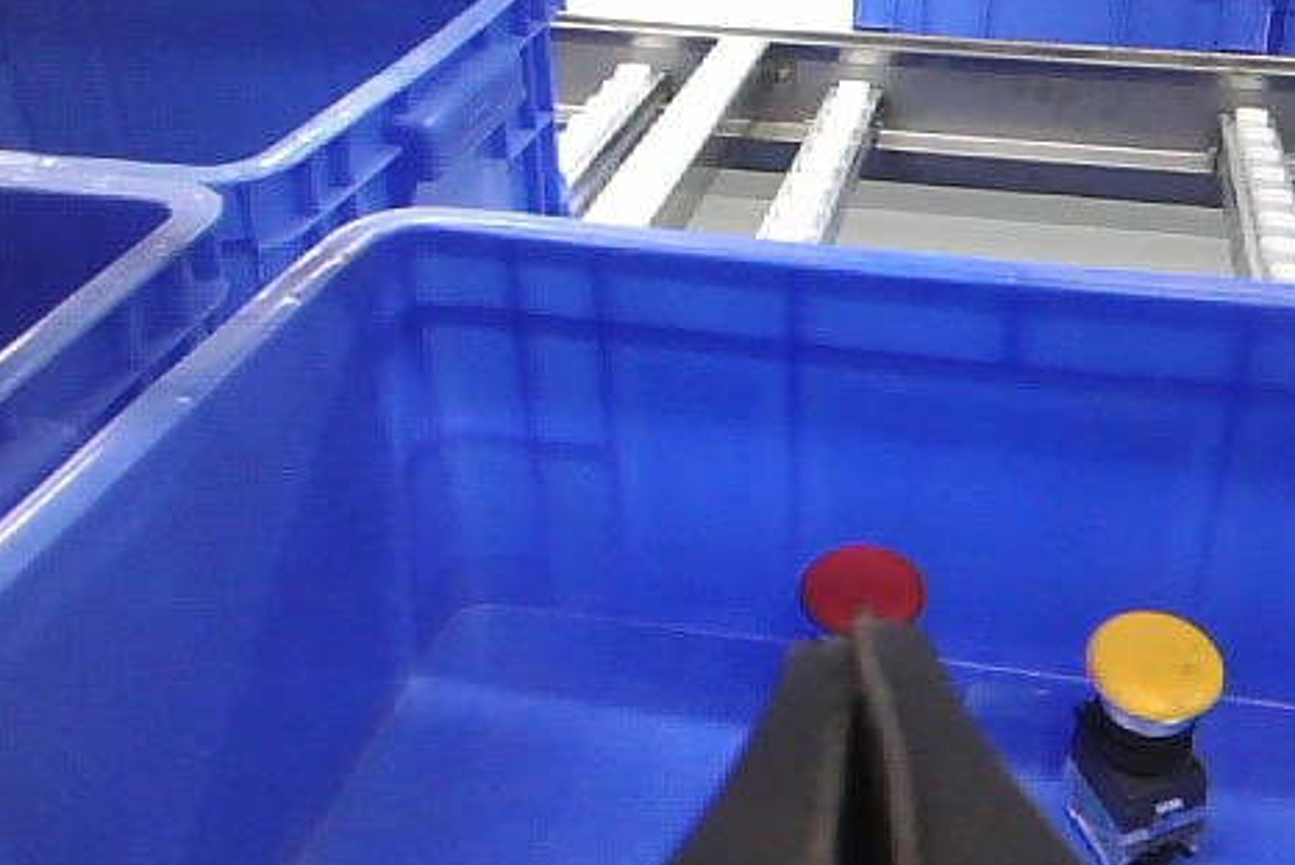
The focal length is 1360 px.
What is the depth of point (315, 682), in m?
0.413
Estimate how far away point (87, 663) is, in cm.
30.9
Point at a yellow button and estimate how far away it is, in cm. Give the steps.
Pixel: (1151, 660)
Edges: (1087, 666), (1221, 666)
Span in pixels = 1221 - 1087 = 134 px
Real span ≈ 3.7 cm
Depth = focal length × real span / span in pixels = 1360 × 3.7 / 134 = 37.6 cm
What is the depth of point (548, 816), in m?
0.424
